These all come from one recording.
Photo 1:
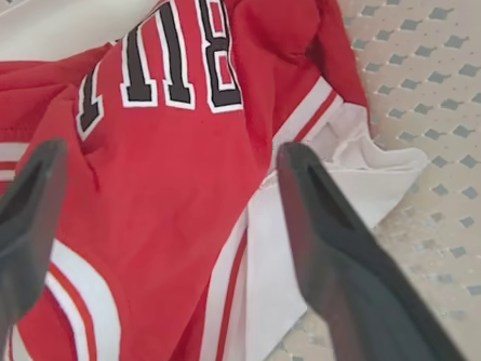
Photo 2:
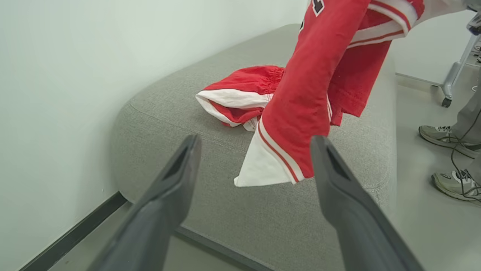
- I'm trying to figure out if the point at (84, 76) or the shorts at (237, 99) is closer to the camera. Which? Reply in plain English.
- For the point at (84, 76) versus the shorts at (237, 99), closer to the camera is the shorts at (237, 99).
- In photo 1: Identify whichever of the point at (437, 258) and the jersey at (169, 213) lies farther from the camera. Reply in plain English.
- Out of the point at (437, 258) and the jersey at (169, 213), the one further from the camera is the point at (437, 258).
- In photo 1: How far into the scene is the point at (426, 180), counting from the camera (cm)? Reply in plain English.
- Relative to the camera, the point at (426, 180) sits at a depth of 24.1 cm.
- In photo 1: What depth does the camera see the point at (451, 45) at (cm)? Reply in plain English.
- Measured from the camera, the point at (451, 45) is 21.7 cm away.
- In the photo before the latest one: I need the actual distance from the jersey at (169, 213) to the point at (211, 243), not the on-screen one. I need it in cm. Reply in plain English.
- The straight-line distance between the jersey at (169, 213) and the point at (211, 243) is 2.2 cm.
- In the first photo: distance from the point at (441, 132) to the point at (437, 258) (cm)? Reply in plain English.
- The point at (441, 132) and the point at (437, 258) are 5.5 cm apart.
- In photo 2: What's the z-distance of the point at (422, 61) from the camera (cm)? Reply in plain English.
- The point at (422, 61) has a depth from the camera of 174.2 cm.
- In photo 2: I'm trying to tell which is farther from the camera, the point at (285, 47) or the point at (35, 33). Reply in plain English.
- When the point at (285, 47) and the point at (35, 33) are compared by camera distance, the farther is the point at (285, 47).
